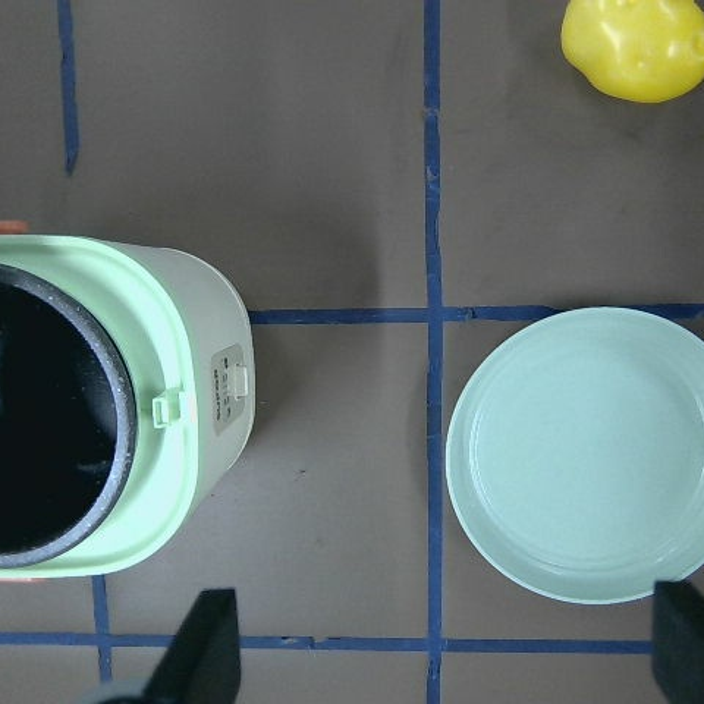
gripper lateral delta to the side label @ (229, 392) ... left: 102 millimeters
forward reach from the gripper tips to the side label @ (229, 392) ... 220 millimeters
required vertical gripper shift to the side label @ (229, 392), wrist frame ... up: 16 millimeters
